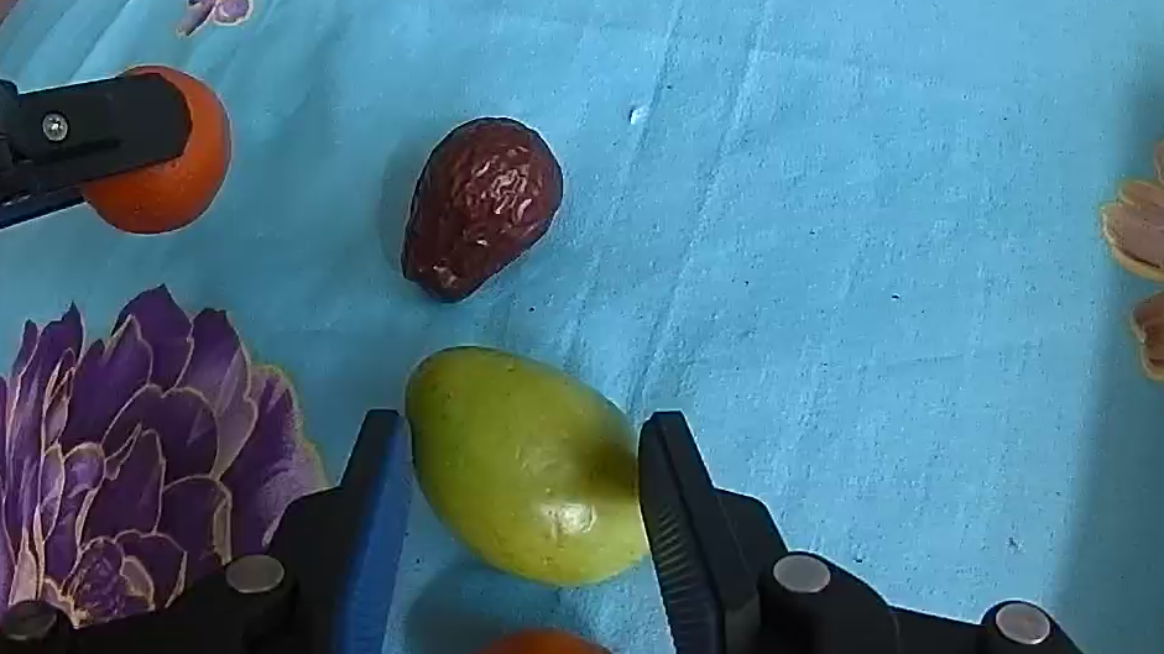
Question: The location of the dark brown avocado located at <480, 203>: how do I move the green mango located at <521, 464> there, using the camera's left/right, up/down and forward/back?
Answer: Left by 9 mm, up by 42 mm, forward by 56 mm

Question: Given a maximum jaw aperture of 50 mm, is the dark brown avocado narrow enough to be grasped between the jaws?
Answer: Yes

